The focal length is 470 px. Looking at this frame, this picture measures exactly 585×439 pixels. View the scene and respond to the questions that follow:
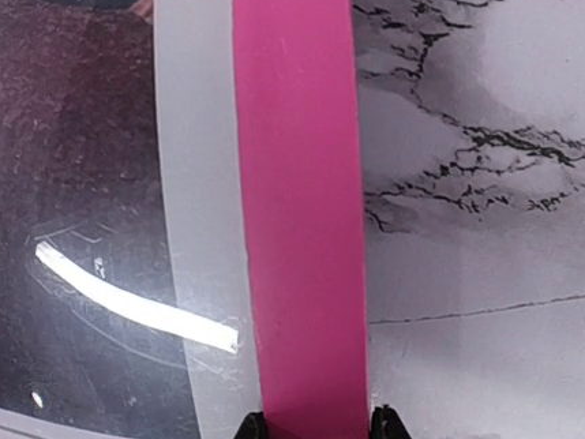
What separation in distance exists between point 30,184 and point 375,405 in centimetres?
12.5

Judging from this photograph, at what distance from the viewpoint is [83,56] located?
12.2 cm

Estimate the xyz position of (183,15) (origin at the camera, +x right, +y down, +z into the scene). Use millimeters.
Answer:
(-30, -55, 117)

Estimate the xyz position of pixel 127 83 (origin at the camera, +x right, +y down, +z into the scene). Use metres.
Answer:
(-0.046, -0.037, 0.122)

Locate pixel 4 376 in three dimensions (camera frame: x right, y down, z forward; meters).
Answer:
(-0.107, 0.060, 0.147)

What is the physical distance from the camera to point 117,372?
13.9 centimetres

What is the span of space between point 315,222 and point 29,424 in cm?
14.8

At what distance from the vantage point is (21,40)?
12.4 cm

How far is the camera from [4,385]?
14.8 cm

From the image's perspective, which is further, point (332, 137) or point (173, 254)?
point (173, 254)

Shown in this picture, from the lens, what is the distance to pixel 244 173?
8.2 cm

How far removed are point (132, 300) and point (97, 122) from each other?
53mm

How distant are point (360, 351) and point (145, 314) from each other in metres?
0.08

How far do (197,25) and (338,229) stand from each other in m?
0.07

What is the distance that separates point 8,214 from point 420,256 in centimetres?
12.8

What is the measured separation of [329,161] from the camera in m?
0.08

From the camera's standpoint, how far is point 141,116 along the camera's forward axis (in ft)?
0.40

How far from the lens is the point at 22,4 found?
0.399ft

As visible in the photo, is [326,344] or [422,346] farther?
[422,346]

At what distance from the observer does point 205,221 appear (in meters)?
0.13
